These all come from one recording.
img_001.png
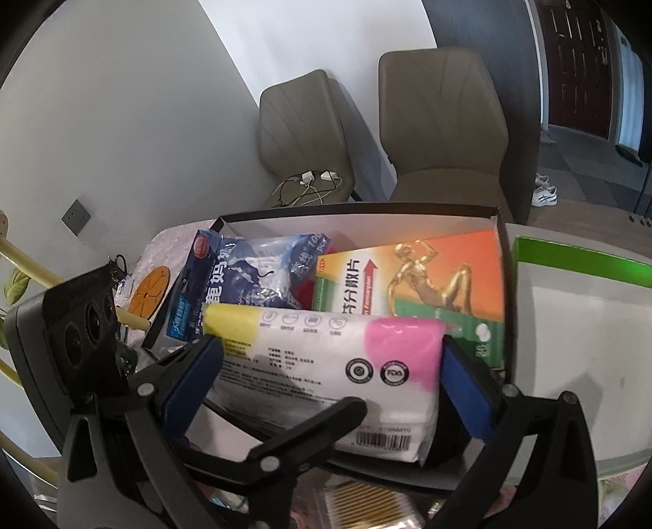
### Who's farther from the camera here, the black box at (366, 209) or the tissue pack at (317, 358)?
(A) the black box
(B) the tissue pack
(A)

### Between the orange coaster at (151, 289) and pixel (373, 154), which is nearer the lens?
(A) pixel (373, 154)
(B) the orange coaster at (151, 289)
(B)

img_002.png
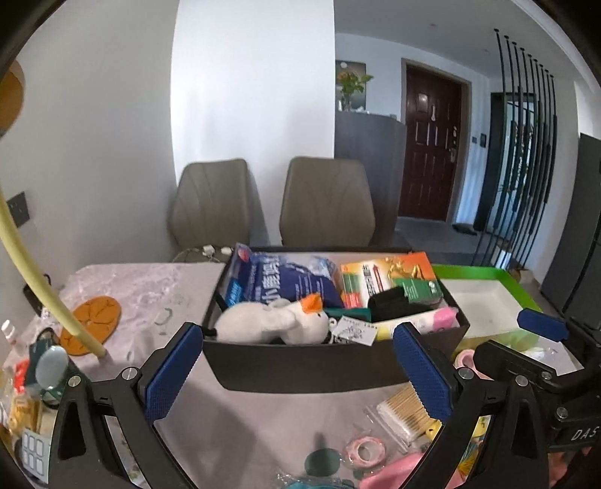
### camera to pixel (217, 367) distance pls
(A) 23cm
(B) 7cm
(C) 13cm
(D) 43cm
(A)

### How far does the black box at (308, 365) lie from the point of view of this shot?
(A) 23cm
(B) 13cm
(A)

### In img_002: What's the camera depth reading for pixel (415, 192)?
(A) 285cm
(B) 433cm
(A)

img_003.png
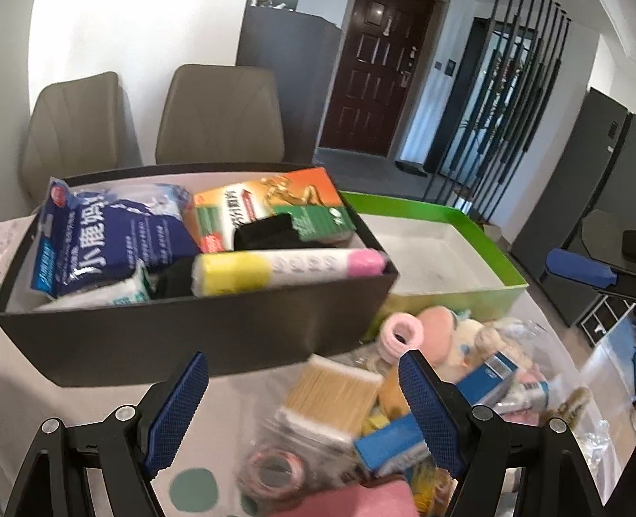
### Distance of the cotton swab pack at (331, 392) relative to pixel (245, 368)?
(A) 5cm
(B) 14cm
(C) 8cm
(C)

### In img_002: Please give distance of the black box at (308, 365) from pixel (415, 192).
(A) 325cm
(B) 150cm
(A)

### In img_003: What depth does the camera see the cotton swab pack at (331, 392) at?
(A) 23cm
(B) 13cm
(A)

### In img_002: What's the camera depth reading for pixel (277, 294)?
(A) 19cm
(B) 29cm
(B)

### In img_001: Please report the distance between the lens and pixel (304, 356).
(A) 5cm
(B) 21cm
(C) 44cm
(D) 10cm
(D)

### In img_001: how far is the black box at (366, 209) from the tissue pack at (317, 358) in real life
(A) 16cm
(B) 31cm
(A)

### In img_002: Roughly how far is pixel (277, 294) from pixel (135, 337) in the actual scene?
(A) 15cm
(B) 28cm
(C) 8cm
(B)

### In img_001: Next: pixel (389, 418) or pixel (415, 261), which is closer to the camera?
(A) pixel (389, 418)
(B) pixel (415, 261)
(A)

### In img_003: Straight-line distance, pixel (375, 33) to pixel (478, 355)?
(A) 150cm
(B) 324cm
(B)

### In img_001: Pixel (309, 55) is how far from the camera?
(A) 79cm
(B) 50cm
(A)

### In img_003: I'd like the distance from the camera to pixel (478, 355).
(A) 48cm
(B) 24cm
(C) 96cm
(B)

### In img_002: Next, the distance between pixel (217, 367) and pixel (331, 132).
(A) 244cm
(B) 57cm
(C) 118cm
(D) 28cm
(C)

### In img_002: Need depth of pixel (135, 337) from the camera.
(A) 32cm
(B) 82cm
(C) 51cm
(A)

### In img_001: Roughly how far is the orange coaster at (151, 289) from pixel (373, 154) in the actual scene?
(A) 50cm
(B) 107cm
(B)

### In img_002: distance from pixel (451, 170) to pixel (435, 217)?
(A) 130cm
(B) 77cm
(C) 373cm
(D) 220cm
(B)

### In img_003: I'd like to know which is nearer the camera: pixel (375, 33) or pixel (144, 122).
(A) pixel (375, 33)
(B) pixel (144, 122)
(B)

